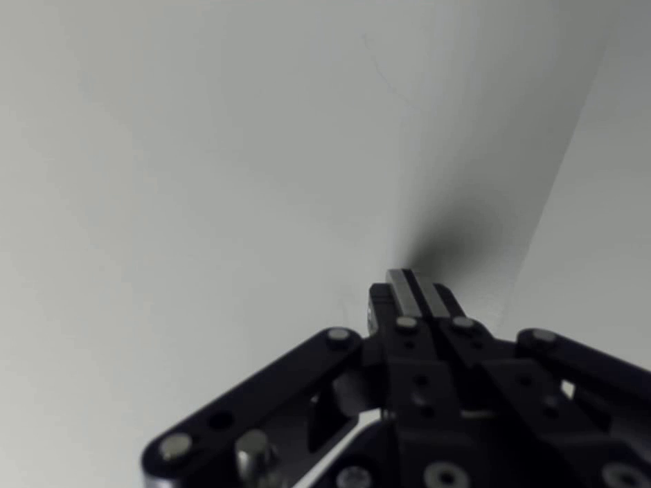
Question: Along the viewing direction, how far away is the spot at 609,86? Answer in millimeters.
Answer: around 613 mm

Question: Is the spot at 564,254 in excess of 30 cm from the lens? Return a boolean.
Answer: true

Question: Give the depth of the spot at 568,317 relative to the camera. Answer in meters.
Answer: around 0.600 m

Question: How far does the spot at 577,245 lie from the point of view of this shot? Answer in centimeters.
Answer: around 59.9 cm

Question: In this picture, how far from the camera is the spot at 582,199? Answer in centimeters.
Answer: around 59.8 cm

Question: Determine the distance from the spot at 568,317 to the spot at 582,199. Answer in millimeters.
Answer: around 148 mm

